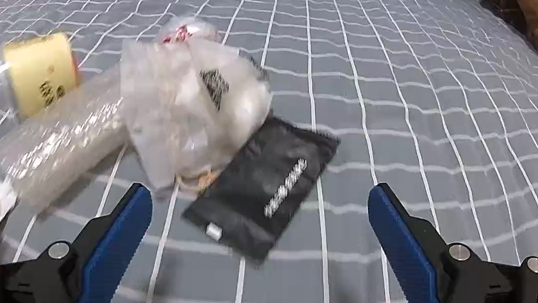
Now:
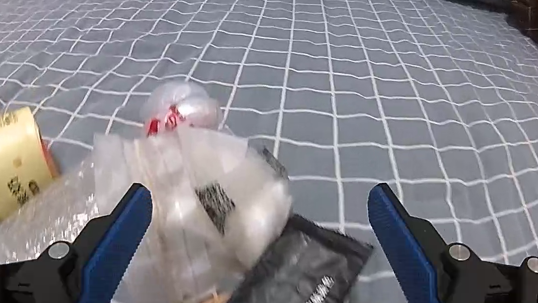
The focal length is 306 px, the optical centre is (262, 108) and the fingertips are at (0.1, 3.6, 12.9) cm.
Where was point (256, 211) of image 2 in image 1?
[244, 101]
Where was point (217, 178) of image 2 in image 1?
[217, 67]
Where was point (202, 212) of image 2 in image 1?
[203, 93]
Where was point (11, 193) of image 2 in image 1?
[41, 95]
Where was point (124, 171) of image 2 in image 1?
[146, 63]
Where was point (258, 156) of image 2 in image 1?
[247, 61]
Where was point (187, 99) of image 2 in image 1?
[193, 23]
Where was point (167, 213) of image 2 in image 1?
[177, 93]
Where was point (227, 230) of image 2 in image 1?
[222, 110]
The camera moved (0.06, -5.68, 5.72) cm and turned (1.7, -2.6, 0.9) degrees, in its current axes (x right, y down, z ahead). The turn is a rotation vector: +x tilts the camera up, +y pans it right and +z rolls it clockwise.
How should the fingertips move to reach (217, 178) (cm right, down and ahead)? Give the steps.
In image 1: (217, 67)
Lens distortion: small
Without the rotation = (217, 67) rotated by (-1.7, 2.6, -0.9) degrees = (231, 77)
Disparity in y = 77 − 178 = -101 px
Pixels from centre = 77 − 108 = -31 px
Depth = (focal length × move down − pixels from centre × move ahead) ÷ disparity = (306 × (-5.68) − (-31) × 5.72) ÷ (-101) = (-1738.08 − (-177.32)) ÷ (-101) = -1560.76 ÷ (-101) = 15.5 cm
Right of the camera = (x − centre x) × depth ÷ focal length = (217 − 262) × 15.5 ÷ 306 = -2.3 cm
Down from the camera = (y − centre y) × depth ÷ focal length = (178 − 108) × 15.5 ÷ 306 = 3.5 cm
Offset = (right, down, depth) − fingertips = (-2.3, 3.5, 15.5) − (0.1, 3.6, 12.9) = (-2.4, -0.1, 2.6) cm
If I closed now, would that point be between the fingertips? no
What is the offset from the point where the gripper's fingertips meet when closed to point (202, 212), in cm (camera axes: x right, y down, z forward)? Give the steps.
In image 1: (203, 93)
Lens distortion: small
Without the rotation = (203, 93) rotated by (-1.7, 2.6, -0.9) degrees = (217, 103)
Disparity in y = 103 − 212 = -109 px
Pixels from centre = 103 − 108 = -5 px
Depth = (focal length × move down − pixels from centre × move ahead) ÷ disparity = (306 × (-5.68) − (-5) × 5.72) ÷ (-109) = (-1738.08 − (-28.6)) ÷ (-109) = -1709.48 ÷ (-109) = 15.7 cm
Right of the camera ≈ -3.3 cm
Down from the camera ≈ 5.6 cm
Offset = (right, down, depth) − fingertips = (-3.3, 5.6, 15.7) − (0.1, 3.6, 12.9) = (-3.4, 2.0, 2.8) cm
If I closed now, would that point be between the fingertips? no
